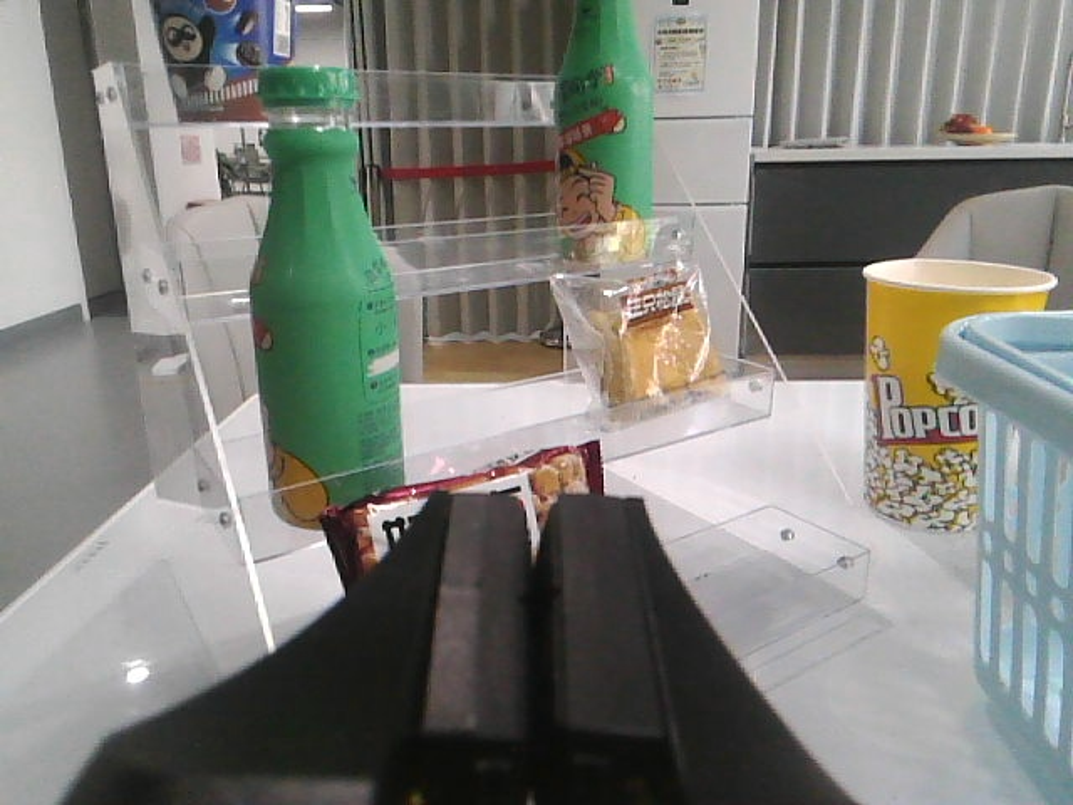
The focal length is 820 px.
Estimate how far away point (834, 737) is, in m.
0.392
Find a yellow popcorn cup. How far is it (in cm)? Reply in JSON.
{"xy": [917, 420], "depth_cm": 56.6}
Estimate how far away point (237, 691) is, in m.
0.071
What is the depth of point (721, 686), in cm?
7.7
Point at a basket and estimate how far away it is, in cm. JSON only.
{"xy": [1008, 359], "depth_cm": 33.5}
